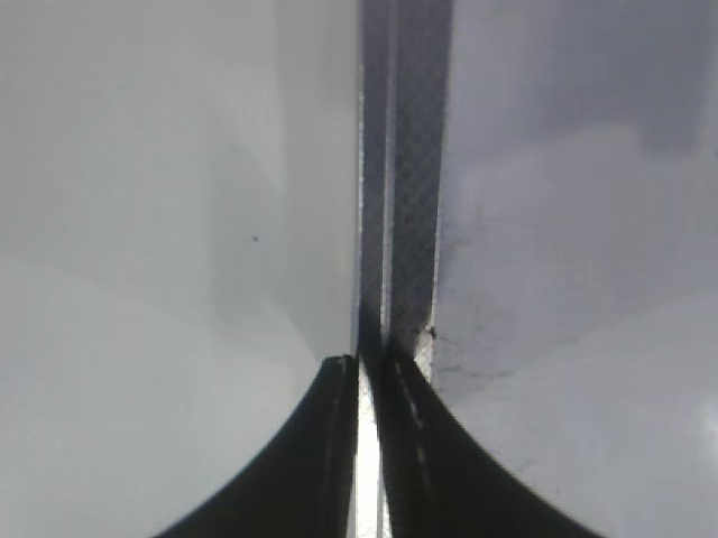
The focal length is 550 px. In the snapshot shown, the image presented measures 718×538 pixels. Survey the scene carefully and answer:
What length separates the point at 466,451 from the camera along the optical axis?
80mm

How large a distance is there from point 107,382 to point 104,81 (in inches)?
2.62

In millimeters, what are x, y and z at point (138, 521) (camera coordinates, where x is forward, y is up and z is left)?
(140, -68, 56)

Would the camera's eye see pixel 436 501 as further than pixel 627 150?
No

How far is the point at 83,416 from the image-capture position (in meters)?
0.130

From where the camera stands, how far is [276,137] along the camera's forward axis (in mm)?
107

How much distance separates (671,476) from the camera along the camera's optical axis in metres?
0.132

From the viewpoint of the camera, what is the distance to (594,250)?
11.2 cm

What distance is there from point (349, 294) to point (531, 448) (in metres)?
0.057

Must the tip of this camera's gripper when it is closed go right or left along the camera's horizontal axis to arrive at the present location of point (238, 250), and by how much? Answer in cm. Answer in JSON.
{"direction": "left", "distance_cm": 2.8}

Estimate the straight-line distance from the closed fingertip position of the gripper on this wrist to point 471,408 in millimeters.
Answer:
24

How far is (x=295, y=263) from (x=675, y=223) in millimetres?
78

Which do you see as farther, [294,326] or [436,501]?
[294,326]

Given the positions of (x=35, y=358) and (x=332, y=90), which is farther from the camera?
(x=35, y=358)

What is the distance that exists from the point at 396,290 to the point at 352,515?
0.203 ft

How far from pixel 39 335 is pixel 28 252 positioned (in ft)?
0.064

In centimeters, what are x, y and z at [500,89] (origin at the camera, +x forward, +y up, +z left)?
(10.2, 3.0, -2.6)

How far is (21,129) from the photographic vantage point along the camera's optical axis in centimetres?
10.8

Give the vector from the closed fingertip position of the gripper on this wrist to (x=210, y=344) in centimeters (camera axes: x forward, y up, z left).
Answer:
(0.3, 1.1, 3.6)

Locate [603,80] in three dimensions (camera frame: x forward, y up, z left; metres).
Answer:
(0.103, 0.032, -0.045)

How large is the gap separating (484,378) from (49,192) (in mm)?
99

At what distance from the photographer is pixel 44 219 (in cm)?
11.4

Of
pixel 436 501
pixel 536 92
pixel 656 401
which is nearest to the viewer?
pixel 436 501

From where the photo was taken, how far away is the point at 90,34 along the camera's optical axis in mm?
102

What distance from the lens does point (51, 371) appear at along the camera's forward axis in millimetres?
126

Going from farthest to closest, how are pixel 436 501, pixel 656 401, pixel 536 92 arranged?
pixel 656 401 > pixel 536 92 > pixel 436 501

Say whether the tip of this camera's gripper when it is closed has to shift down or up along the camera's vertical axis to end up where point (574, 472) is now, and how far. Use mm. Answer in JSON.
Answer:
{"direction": "down", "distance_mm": 21}
